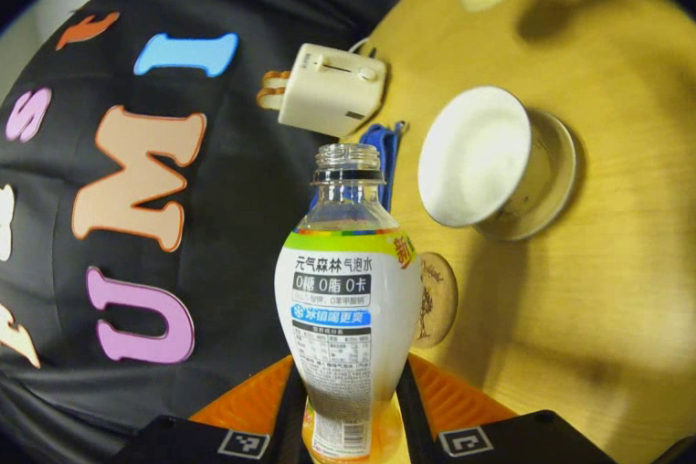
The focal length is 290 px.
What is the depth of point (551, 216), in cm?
13.1
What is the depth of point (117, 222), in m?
0.49
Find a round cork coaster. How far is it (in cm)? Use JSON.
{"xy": [438, 300], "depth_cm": 21.6}
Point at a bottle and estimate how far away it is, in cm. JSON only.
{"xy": [349, 290], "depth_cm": 8.7}
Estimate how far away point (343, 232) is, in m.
0.09
